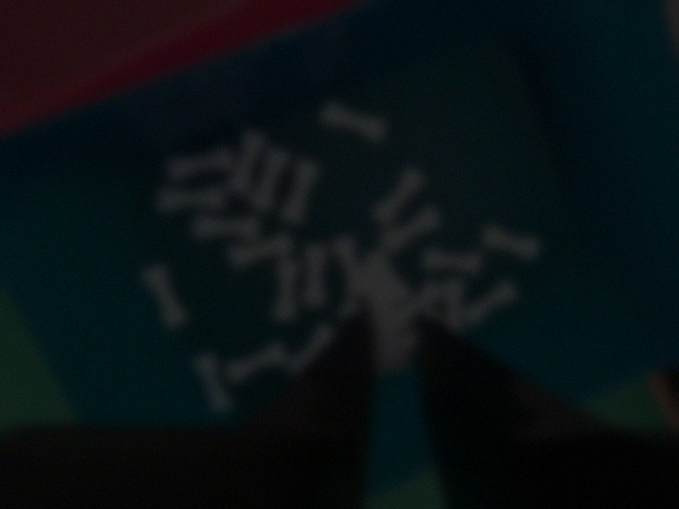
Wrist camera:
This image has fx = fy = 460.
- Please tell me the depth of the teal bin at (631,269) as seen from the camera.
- 15.7 cm.
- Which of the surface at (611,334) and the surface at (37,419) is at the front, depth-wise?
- The surface at (611,334).
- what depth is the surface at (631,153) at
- 14.5 cm.
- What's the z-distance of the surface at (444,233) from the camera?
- 18.0 cm.
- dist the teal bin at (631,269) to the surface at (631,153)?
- 4.1 cm.
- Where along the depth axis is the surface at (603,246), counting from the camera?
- 17.2 cm.
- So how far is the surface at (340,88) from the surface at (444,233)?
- 6.8 cm.
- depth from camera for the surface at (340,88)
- 16.7 cm.
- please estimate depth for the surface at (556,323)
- 16.4 cm.
